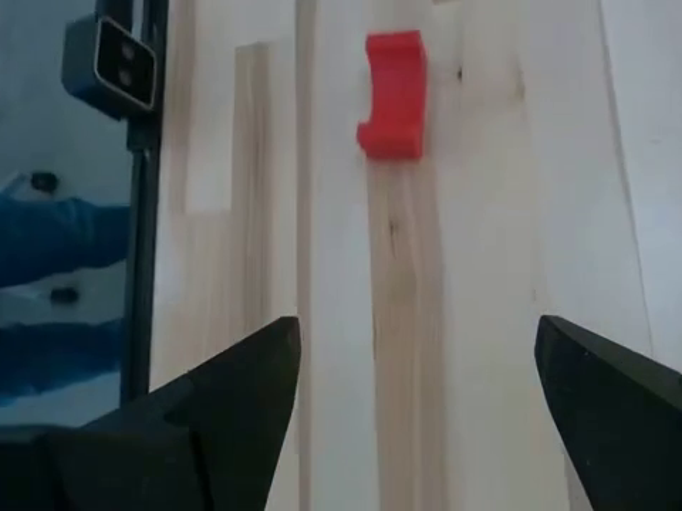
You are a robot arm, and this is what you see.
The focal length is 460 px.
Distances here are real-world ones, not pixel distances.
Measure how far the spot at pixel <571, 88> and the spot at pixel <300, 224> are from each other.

16.5 cm

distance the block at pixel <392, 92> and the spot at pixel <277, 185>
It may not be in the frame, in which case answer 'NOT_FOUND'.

8.7 cm

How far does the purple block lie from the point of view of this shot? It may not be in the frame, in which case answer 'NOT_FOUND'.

NOT_FOUND

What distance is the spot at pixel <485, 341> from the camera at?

22.5 cm

